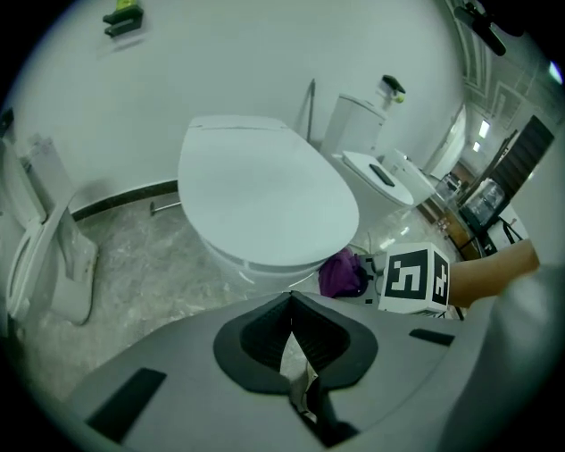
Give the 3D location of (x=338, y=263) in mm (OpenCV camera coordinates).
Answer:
(97, 66, 221)

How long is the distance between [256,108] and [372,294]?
3.210 feet

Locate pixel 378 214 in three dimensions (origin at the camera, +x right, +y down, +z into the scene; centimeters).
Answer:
(51.6, -6.0, 64.0)

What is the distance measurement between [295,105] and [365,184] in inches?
26.40

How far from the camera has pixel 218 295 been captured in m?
0.52

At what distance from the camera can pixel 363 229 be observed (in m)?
0.80

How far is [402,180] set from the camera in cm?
109.9

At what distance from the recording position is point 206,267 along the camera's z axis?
1.923 feet

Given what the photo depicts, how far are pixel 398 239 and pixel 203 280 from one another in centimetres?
148.7

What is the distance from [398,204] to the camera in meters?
0.51

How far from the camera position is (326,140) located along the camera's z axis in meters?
0.72

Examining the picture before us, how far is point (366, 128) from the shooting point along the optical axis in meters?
0.62

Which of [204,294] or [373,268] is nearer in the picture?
[373,268]

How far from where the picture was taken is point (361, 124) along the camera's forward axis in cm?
59.7

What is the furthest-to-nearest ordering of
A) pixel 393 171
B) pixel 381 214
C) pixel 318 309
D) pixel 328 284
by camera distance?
pixel 393 171 → pixel 381 214 → pixel 328 284 → pixel 318 309

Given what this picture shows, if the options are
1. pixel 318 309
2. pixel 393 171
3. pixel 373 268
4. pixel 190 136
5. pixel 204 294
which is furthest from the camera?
pixel 393 171

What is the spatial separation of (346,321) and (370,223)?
838 mm

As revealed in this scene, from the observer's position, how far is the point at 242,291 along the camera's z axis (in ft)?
1.83

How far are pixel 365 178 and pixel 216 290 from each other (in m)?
0.86

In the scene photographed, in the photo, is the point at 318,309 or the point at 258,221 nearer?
the point at 318,309

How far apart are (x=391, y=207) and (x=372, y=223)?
0.19 m

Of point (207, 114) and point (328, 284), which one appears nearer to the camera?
point (328, 284)

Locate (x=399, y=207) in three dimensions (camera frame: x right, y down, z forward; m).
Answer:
(0.569, -0.089, 0.532)
